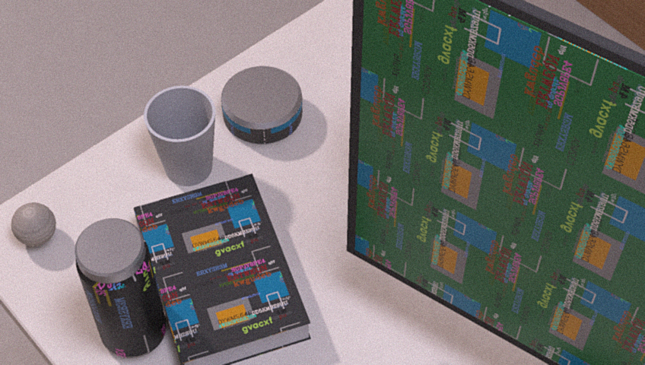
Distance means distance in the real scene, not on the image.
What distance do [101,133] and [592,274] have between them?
1506 millimetres

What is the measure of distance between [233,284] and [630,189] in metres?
0.448

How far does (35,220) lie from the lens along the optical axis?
1104 millimetres

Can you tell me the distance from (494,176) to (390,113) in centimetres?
8.7

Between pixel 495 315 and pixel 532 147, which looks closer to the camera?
pixel 532 147

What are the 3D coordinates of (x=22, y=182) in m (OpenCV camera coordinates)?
(-0.555, -0.001, 2.127)

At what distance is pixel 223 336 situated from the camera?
3.416 feet

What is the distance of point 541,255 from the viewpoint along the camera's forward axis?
0.847 metres

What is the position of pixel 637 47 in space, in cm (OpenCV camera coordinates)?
(63.4, -27.2, 231.2)

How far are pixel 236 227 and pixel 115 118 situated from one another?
116.0 centimetres

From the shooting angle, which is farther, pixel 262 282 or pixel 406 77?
pixel 262 282

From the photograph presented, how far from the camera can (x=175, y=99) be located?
1145mm

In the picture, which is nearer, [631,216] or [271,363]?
[631,216]

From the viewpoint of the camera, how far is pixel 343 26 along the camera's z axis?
1.301 meters

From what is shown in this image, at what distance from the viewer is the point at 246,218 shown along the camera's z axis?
43.88 inches

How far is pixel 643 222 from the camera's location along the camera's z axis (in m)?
0.751

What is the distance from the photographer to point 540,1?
2.385m
